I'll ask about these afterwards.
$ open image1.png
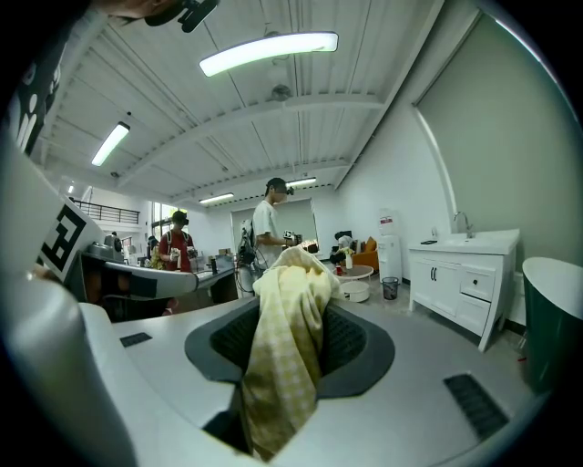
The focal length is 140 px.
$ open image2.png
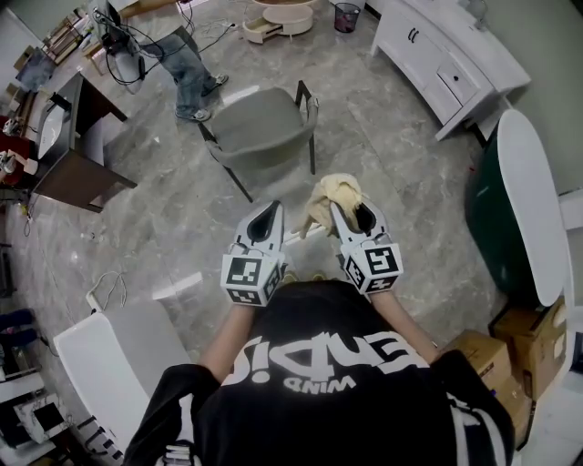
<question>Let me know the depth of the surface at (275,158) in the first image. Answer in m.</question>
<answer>The camera is 2.82 m from the surface at (275,158) in the first image.</answer>
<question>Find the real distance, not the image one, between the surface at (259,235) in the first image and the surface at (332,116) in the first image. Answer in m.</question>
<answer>2.18 m or so.</answer>
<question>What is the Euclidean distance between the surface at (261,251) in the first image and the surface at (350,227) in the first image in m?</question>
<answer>Around 3.58 m, point to point.</answer>
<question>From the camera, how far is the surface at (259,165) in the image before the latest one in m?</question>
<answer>I'd estimate 2.99 m.</answer>
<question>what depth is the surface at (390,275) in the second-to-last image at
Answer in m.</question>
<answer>The surface at (390,275) in the second-to-last image sits about 1.86 m away.</answer>
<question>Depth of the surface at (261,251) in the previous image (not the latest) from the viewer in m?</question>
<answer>Somewhere near 1.14 m.</answer>
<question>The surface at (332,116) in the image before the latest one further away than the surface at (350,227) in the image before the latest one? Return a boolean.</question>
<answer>False</answer>
